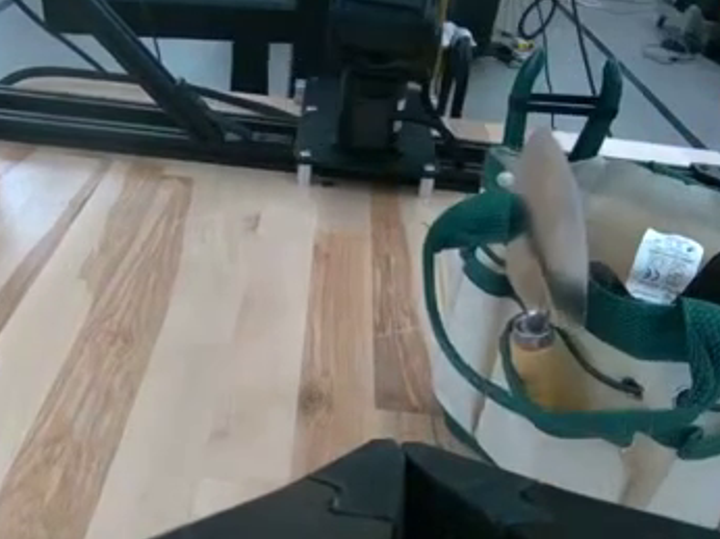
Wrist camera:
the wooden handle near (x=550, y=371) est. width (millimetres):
22
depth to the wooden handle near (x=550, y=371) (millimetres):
248
